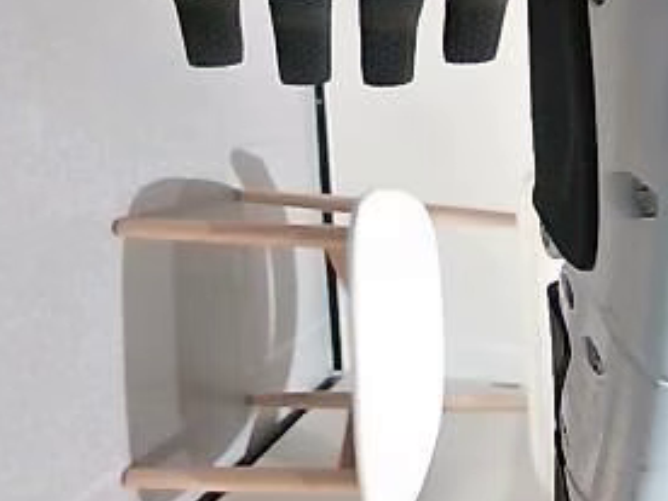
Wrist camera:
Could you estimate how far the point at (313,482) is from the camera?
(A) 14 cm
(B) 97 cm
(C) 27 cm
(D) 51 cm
(B)
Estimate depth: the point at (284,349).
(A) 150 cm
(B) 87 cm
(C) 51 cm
(A)
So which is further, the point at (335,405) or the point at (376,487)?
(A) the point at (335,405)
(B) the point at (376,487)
(A)
